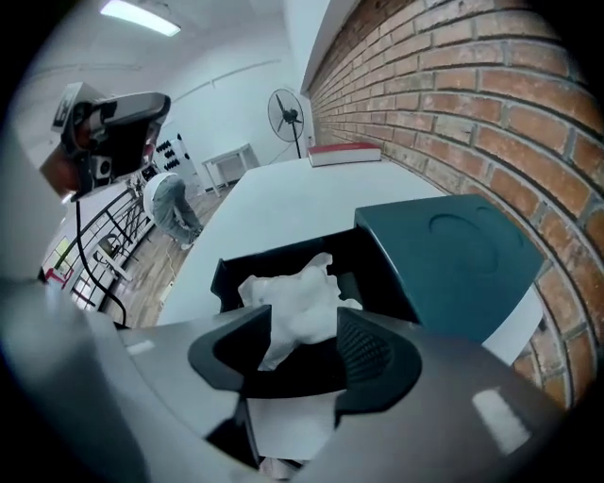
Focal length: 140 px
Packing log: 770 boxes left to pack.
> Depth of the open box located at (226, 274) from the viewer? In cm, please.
14.7
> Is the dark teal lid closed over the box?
No, it's open.
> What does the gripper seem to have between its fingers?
It seems to have a crumpled white item between its black fingers.
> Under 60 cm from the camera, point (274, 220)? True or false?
true
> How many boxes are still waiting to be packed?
770 boxes
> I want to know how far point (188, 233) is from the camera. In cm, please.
138.2
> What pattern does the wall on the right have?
Reddish-brown brickwork
